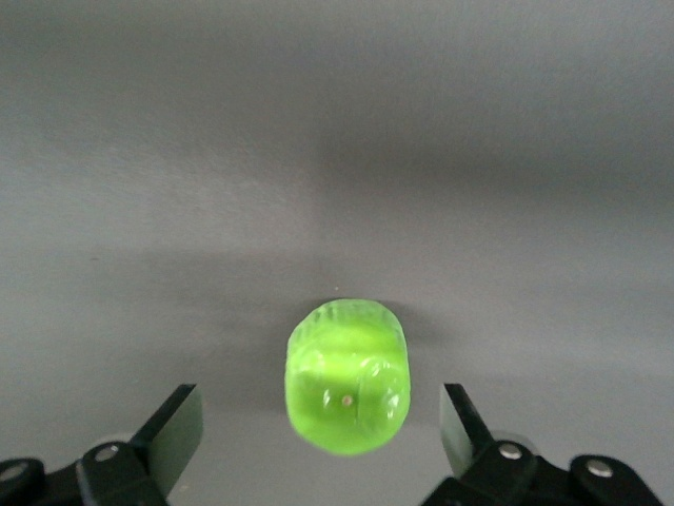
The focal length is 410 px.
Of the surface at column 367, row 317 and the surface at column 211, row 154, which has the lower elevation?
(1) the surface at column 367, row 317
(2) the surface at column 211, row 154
2
